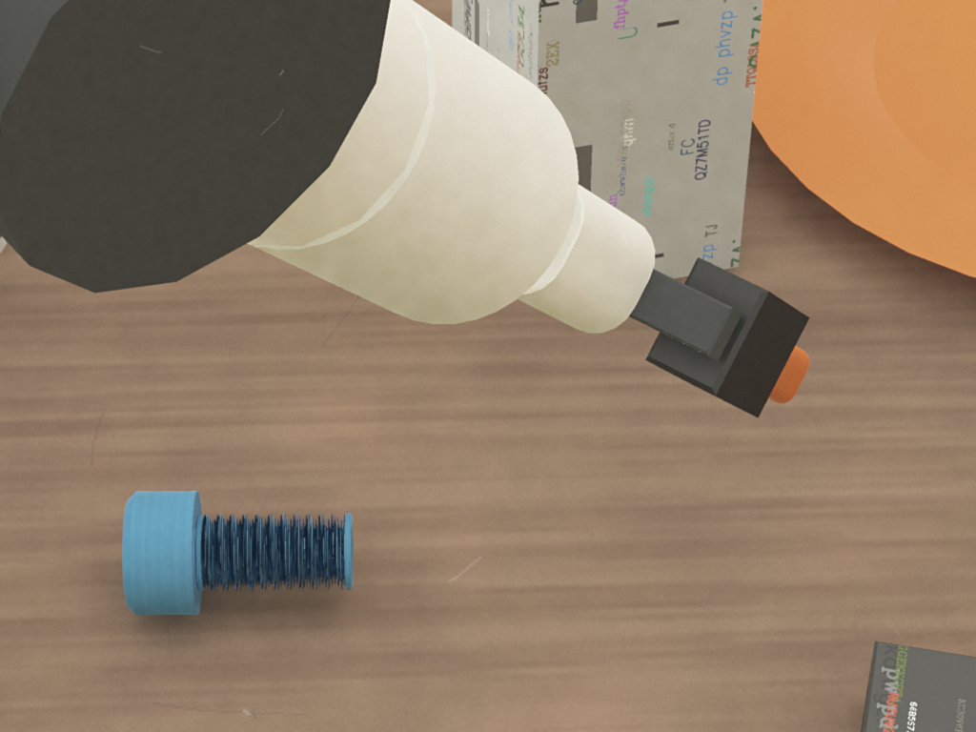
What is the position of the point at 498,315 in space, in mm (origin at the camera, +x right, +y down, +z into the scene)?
(3, -14, 795)

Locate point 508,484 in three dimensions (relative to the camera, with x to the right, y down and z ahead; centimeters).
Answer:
(0.5, 3.1, 75.4)

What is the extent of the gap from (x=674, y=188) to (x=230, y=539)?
0.524ft

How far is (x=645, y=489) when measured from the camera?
0.753m

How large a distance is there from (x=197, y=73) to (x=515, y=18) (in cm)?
36.1

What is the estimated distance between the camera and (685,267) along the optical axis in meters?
0.802

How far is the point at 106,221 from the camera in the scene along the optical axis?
40.1cm

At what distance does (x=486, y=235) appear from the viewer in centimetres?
50.0

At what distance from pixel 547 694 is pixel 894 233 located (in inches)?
6.91

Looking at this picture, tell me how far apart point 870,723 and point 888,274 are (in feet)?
0.576

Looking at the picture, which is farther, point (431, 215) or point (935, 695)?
point (935, 695)

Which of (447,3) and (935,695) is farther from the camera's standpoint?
(447,3)

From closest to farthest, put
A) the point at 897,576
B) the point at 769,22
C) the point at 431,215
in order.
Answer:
the point at 431,215
the point at 897,576
the point at 769,22

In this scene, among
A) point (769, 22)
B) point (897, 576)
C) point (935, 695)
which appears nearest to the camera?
point (935, 695)

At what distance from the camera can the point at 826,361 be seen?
0.784m

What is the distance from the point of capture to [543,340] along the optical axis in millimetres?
789

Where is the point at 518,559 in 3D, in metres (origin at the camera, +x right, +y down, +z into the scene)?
(0.008, 0.050, 0.738)

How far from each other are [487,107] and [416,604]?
0.856ft

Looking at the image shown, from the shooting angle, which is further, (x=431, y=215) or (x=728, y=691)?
(x=728, y=691)

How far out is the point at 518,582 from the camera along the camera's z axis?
73.2 centimetres

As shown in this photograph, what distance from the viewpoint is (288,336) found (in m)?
0.790

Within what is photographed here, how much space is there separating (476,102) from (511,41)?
278 millimetres

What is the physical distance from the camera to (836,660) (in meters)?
0.716
